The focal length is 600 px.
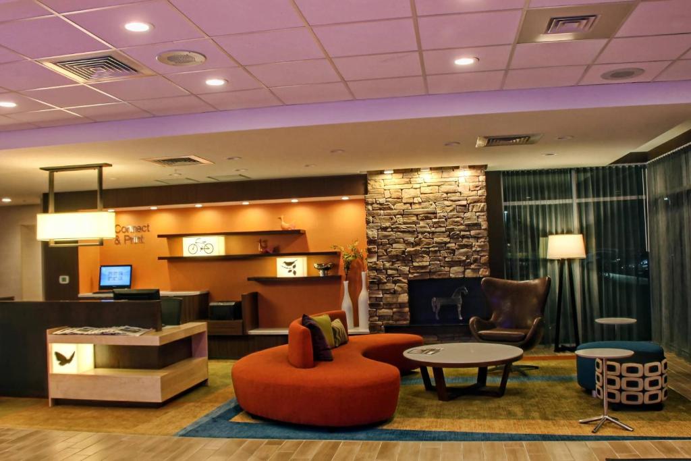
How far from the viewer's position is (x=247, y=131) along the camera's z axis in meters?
5.64

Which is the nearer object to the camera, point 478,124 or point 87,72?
point 87,72

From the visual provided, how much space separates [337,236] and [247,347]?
2.10 m

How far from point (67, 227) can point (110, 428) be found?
282cm

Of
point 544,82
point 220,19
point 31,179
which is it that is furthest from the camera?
point 31,179

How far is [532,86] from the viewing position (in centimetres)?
516

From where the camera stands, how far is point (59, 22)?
3555 mm

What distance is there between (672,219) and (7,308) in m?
7.92

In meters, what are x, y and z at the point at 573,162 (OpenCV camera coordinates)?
(3.15, -0.94, 8.27)

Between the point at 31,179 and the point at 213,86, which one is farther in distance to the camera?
the point at 31,179

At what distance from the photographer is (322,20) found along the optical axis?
367 centimetres

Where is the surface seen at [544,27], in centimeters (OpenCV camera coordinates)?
(130, -132, 388)

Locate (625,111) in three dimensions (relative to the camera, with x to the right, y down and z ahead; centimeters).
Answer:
(252, -107, 537)

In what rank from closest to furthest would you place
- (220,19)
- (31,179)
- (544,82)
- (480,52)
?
1. (220,19)
2. (480,52)
3. (544,82)
4. (31,179)

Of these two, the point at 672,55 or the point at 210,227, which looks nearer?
the point at 672,55

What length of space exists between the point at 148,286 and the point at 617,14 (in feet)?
26.2

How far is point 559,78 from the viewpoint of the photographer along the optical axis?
4977mm

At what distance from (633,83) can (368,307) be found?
15.4ft

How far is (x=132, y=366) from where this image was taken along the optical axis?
20.2ft

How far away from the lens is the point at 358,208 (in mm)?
9094

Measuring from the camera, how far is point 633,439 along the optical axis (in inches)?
173

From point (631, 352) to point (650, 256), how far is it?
175 inches

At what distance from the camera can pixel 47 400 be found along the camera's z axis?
6.31m
